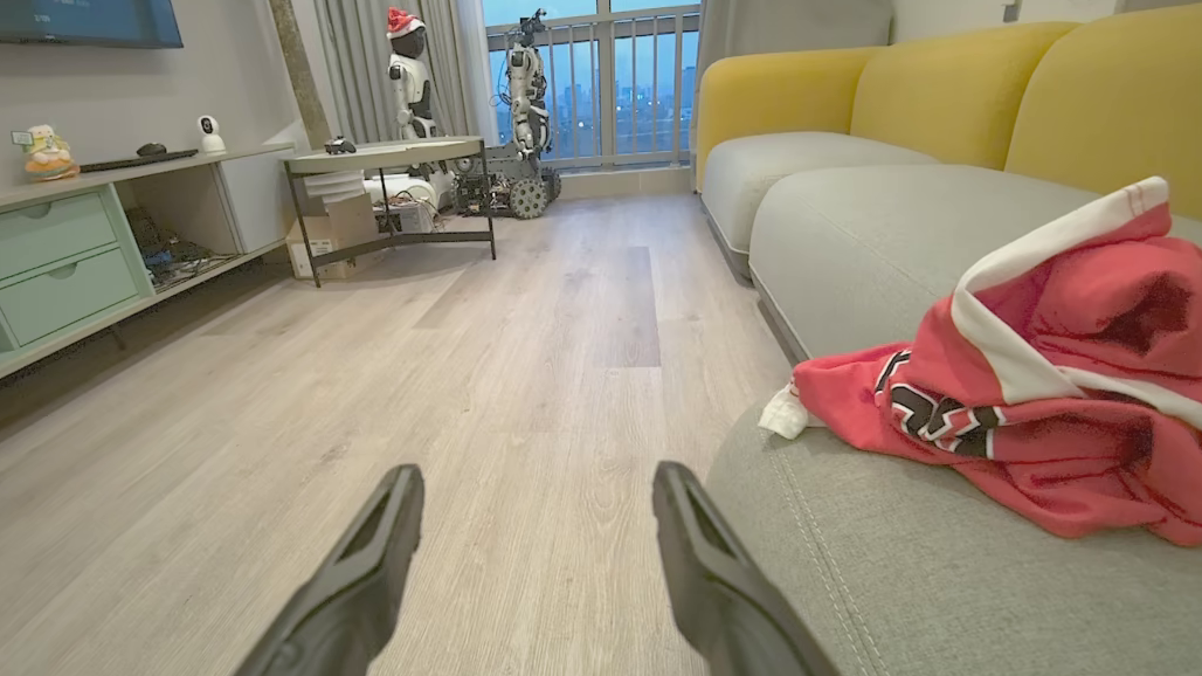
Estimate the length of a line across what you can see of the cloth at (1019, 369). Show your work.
Real size ≈ 14.4 cm
Edge pixels: (964, 275), (1111, 527)
Size in the image = √((1111 − 964)² + (527 − 275)²) = 292 px
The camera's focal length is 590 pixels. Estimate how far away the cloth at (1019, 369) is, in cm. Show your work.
Distance = focal length × real size ÷ size in the image = 590 × 14.4 ÷ 292 = 29.1 cm
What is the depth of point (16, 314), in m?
1.338
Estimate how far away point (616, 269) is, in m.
2.144
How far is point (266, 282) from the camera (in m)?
2.450
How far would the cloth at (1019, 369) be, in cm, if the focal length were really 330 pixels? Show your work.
Distance = focal length × real size ÷ size in the image = 330 × 14.4 ÷ 292 = 16.3 cm
